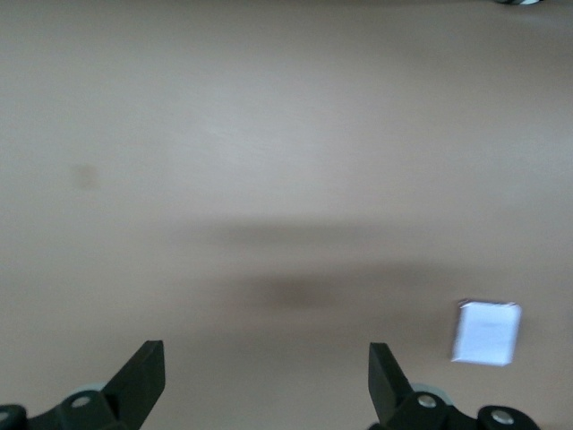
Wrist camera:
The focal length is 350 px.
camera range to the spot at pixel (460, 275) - 18.5 in
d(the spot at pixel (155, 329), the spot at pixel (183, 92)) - 12.1 in
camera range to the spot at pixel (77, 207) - 17.0 in
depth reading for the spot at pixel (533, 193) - 18.0 in
